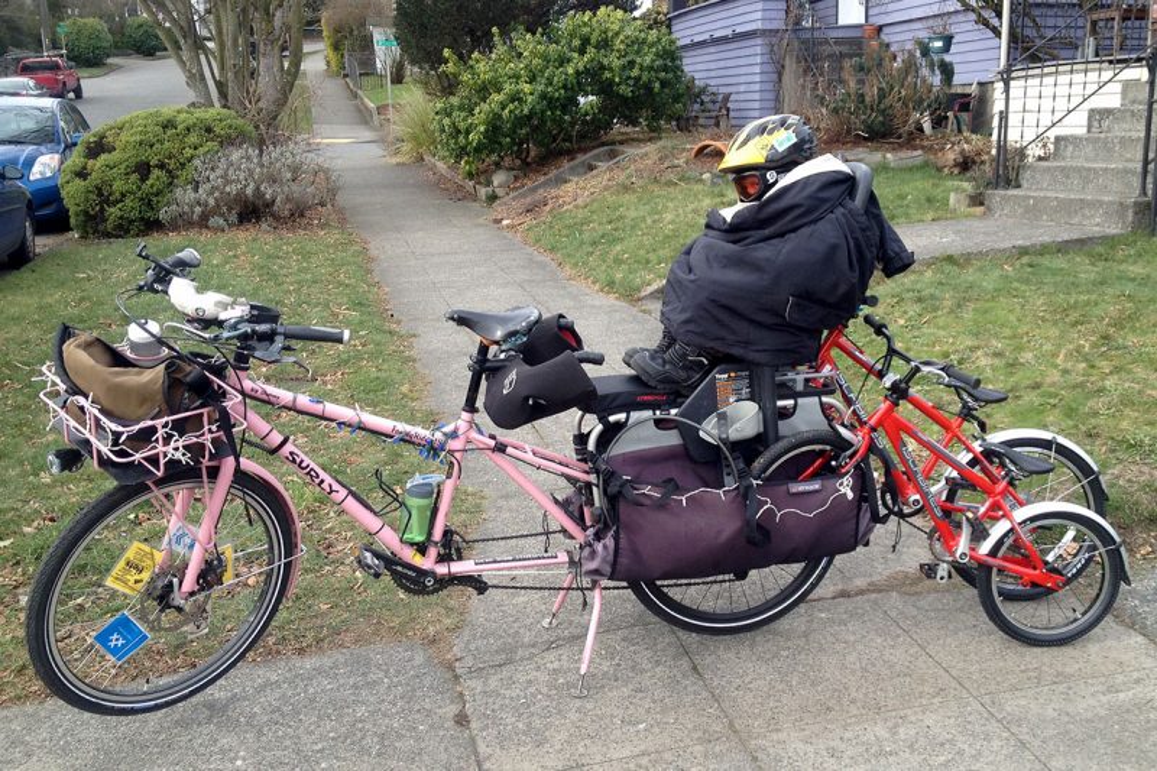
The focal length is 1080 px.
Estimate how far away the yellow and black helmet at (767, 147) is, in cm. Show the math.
Edges: (724, 152), (816, 143)
Physical size ≈ 31.6 cm
Apparent size = √((816 - 724)² + (152 - 143)²) = 92 px
Distance = focal length · physical size / apparent size = 1080 · 31.6 / 92 = 371.0 cm
